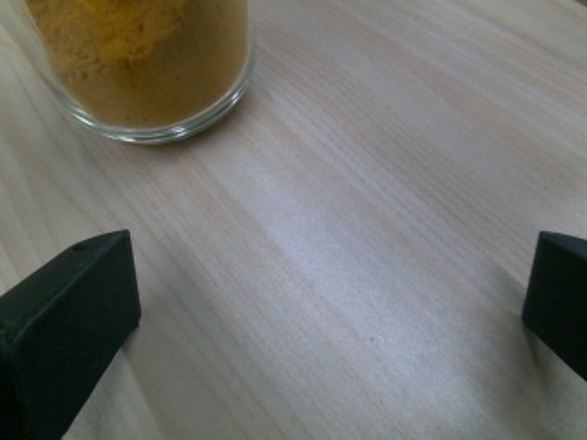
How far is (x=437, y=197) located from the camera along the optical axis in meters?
0.090

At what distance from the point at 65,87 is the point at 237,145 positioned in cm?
3.7

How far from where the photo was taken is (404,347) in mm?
75

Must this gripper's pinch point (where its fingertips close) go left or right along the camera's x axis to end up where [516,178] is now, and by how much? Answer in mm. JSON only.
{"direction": "right", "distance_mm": 43}

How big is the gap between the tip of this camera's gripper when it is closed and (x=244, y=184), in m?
0.033

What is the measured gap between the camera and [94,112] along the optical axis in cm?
8.4

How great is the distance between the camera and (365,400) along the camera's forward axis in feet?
0.230

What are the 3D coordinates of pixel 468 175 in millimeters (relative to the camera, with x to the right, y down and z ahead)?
(41, -11, 93)

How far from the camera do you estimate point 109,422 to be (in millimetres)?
68

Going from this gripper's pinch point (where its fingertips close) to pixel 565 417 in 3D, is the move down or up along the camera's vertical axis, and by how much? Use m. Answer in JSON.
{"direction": "down", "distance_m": 0.028}

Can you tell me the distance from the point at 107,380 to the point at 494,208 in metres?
0.086

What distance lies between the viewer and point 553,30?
0.119 metres

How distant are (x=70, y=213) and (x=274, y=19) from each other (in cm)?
7.9

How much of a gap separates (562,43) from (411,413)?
0.114 metres

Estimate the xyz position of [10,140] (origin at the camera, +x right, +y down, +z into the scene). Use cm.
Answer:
(-6.8, -1.9, 9.6)

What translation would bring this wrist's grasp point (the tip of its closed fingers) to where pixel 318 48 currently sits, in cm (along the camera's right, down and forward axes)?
(-0.2, -5.5, 0.0)

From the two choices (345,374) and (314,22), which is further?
(314,22)

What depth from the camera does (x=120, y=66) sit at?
70 mm

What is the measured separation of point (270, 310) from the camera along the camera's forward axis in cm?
7.7

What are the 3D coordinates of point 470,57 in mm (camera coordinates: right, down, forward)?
(50, -46, 112)

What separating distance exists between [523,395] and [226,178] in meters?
0.073

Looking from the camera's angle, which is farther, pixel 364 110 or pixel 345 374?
pixel 364 110

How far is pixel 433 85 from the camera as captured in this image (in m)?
0.107

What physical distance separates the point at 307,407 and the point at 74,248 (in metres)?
0.047
